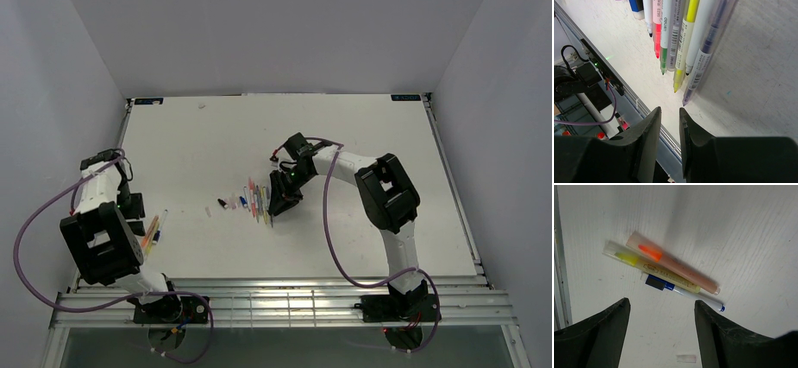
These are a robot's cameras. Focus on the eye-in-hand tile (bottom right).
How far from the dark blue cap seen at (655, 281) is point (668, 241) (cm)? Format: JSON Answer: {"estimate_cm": 4.9}
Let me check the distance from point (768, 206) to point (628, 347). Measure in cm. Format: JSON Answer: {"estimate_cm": 30.8}
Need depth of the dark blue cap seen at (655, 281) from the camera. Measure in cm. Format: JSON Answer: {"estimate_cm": 20.2}
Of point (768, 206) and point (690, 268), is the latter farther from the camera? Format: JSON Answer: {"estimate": true}
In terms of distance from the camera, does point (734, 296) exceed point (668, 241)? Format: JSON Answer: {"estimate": true}
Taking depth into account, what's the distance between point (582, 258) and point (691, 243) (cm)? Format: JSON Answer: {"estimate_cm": 13.5}
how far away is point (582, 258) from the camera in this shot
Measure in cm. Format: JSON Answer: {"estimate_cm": 21.0}
